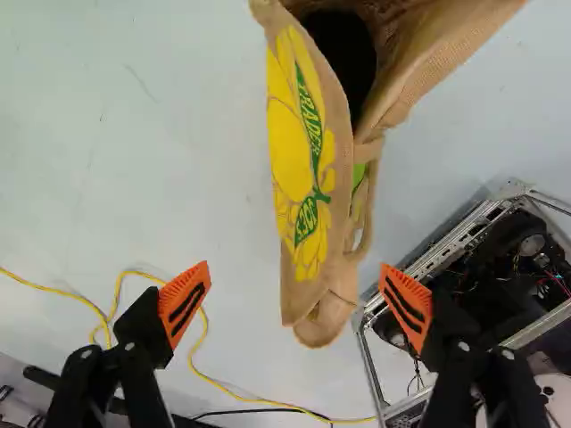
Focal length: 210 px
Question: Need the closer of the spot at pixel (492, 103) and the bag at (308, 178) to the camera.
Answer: the bag at (308, 178)

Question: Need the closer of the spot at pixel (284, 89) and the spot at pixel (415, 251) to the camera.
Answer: the spot at pixel (284, 89)

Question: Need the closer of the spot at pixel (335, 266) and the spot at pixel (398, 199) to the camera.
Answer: the spot at pixel (335, 266)

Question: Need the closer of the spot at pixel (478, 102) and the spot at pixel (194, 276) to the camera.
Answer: the spot at pixel (194, 276)

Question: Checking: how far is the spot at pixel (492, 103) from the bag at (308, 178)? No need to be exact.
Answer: 470 millimetres

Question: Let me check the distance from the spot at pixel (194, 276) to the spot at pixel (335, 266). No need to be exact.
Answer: 190 millimetres

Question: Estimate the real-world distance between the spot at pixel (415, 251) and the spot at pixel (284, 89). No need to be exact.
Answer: 574 millimetres

